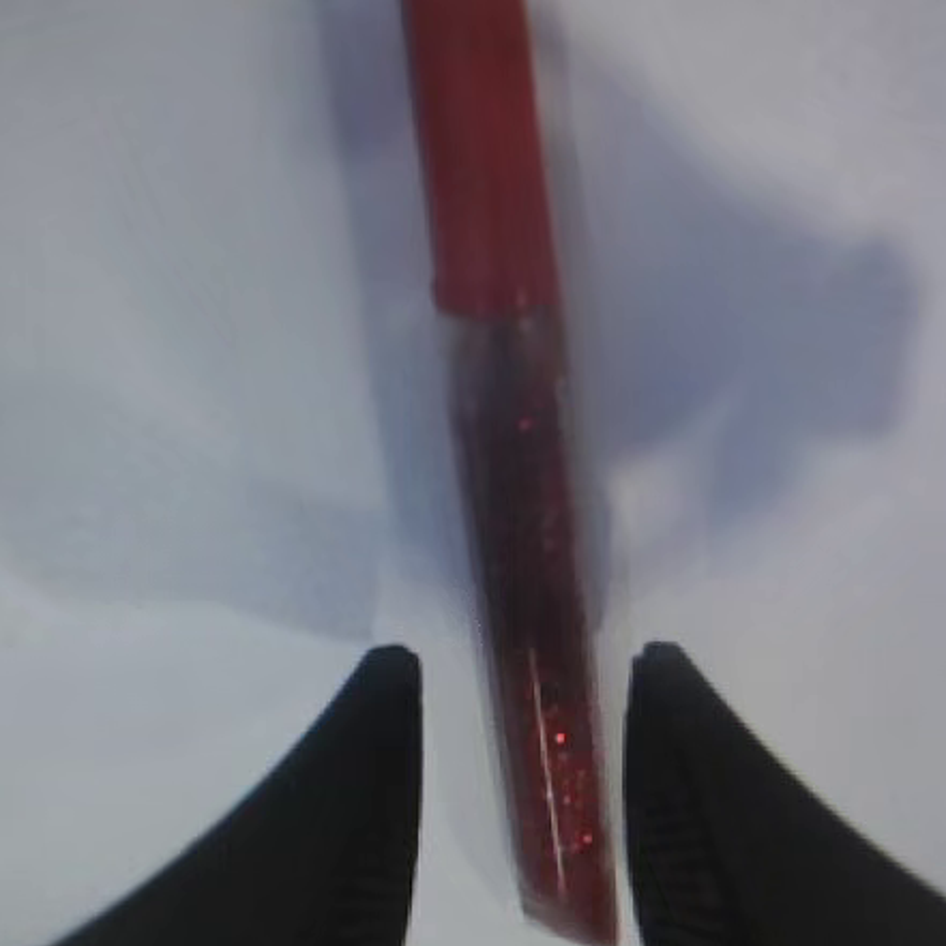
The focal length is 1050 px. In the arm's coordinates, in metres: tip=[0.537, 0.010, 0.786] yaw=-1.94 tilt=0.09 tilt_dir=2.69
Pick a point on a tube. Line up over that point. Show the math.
Tube: at (500, 453)
Spot straight below the gripper: (526, 640)
Gap right in the picture ≈ -0.003 m
Gap up in the picture ≈ 0.025 m
Picture right, in the arm's axes = (cos(yaw), sin(yaw)) = (cos(-1.94), sin(-1.94)) = (-0.361, -0.933)
Picture up, in the arm's axes = (-sin(yaw), cos(yaw)) = (0.933, -0.361)
Move = gap right × picture right + gap up × picture up = -0.003 × (-0.361, -0.933) + 0.025 × (0.933, -0.361) = (0.024, -0.006) m
Target = tip + move = (0.537, 0.010) + (0.024, -0.006) = (0.561, 0.004) m
Distance to move = √(0.024² + (-0.006)²) = 0.025 m
Already lined up (within 0.02 m)? 0.025 ≥ 0.02, so no
